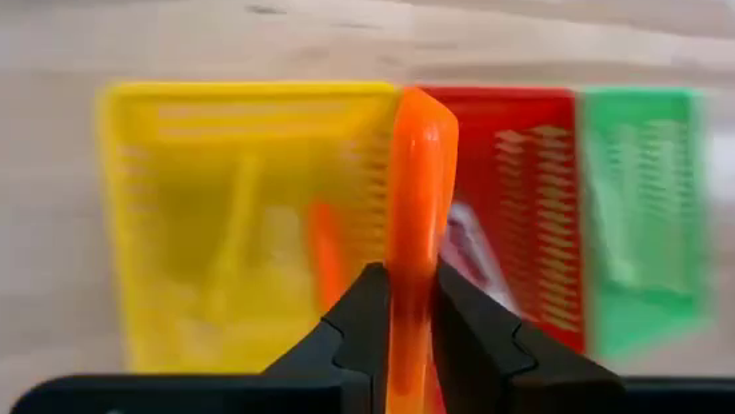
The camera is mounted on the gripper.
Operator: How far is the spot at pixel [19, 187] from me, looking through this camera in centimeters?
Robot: 17.7
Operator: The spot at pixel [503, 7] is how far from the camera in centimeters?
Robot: 27.6
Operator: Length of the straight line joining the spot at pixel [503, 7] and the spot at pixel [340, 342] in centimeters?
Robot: 27.3
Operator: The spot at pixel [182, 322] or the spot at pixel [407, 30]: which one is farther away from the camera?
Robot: spot at pixel [407, 30]
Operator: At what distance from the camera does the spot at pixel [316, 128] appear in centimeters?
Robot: 21.0
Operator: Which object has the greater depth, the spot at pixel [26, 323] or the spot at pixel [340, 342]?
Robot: spot at pixel [26, 323]
